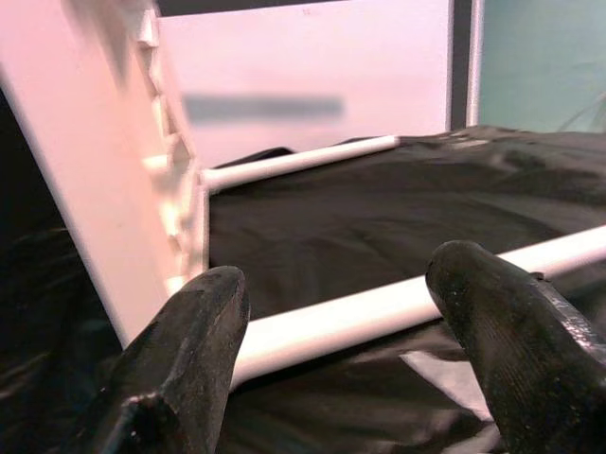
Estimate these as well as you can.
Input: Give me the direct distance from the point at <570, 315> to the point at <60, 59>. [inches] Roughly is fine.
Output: The distance is about 7 inches.
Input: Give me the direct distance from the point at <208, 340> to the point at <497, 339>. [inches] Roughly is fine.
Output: The distance is about 2 inches.
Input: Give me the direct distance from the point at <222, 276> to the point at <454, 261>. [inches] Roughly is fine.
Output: The distance is about 2 inches.
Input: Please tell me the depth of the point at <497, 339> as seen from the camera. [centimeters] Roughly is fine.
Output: 7 centimeters from the camera.
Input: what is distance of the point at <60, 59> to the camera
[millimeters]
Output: 133 millimeters from the camera.
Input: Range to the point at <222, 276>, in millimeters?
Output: Maybe 88 millimeters.
